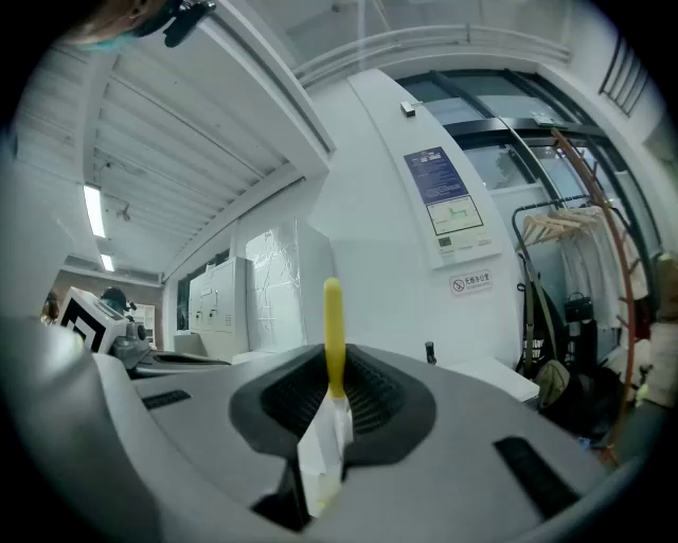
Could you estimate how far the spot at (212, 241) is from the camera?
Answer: About 2.0 metres.
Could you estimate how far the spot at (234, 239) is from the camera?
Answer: About 1.7 metres.
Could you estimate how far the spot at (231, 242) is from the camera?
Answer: About 1.8 metres.
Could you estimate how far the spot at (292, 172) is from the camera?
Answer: About 1.4 metres.
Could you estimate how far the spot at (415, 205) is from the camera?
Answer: About 0.9 metres.
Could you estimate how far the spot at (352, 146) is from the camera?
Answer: About 1.3 metres.
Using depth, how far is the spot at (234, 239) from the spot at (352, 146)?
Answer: About 1.7 metres.
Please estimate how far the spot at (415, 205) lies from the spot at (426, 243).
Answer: About 0.3 metres.
